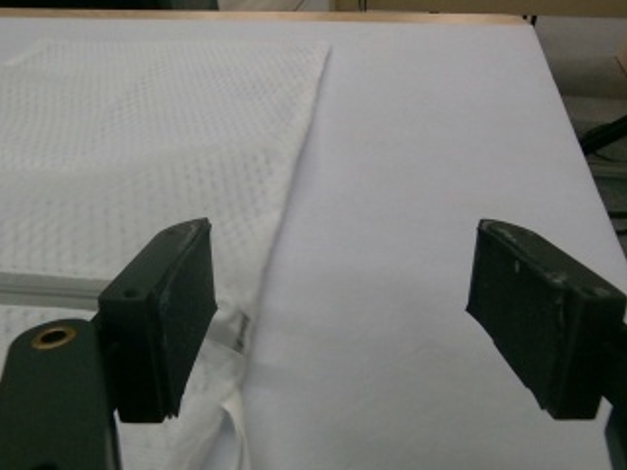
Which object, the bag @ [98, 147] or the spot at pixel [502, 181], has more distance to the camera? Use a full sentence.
Comparing the bag @ [98, 147] with the spot at pixel [502, 181], the object at greater depth is the bag @ [98, 147].

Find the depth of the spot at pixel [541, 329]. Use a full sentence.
The camera sees the spot at pixel [541, 329] at a depth of 7.5 centimetres.

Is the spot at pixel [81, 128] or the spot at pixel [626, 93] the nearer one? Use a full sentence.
Between the spot at pixel [626, 93] and the spot at pixel [81, 128], the nearer to the camera turns out to be the spot at pixel [81, 128].

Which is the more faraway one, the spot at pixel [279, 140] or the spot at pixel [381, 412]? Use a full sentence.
Of the spot at pixel [279, 140] and the spot at pixel [381, 412], the one sitting further away is the spot at pixel [279, 140].

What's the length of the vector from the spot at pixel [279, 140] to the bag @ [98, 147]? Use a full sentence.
The actual distance between the spot at pixel [279, 140] and the bag @ [98, 147] is close to 12.0 centimetres.

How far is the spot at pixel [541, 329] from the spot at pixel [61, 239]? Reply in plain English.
Straight-line distance, the spot at pixel [541, 329] to the spot at pixel [61, 239]: 22.5 centimetres.

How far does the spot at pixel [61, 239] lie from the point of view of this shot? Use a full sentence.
The spot at pixel [61, 239] lies at roughly 22.1 centimetres from the camera.

